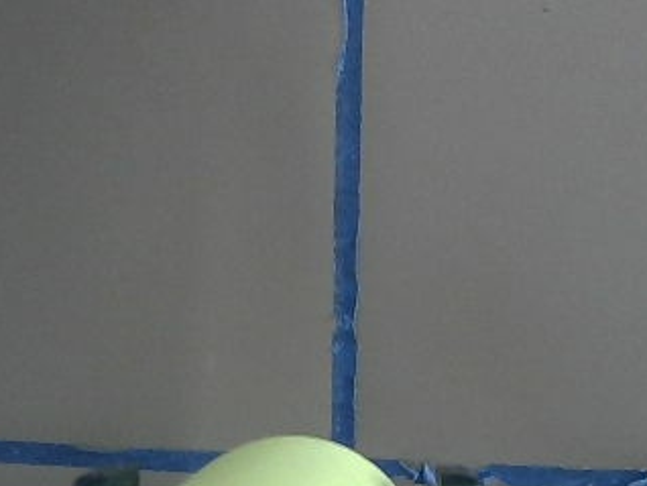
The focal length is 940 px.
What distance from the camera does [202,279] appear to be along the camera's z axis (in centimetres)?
38.2

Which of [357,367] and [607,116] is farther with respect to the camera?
[357,367]

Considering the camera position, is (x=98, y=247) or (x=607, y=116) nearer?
(x=607, y=116)

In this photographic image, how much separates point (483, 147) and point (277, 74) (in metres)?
0.085

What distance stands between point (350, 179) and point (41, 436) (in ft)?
0.548

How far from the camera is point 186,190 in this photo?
376 mm

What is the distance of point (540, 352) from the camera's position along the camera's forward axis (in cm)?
37.7

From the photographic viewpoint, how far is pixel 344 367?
384mm

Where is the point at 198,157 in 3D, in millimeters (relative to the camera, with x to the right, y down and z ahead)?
(-50, -34, 373)

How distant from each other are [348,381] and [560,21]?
0.165m

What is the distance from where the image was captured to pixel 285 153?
0.370 m

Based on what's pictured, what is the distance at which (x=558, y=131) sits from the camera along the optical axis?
0.361m

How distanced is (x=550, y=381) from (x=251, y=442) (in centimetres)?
12.4

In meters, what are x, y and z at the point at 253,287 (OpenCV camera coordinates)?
(-0.028, 0.018, 0.381)

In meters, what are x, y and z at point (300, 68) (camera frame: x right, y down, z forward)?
(-0.009, -0.068, 0.364)

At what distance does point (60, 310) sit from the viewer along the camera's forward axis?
388 millimetres

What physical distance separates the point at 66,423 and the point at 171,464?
1.84 inches

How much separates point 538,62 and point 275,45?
0.334 feet

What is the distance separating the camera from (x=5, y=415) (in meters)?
0.398

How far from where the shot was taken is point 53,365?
15.44 inches
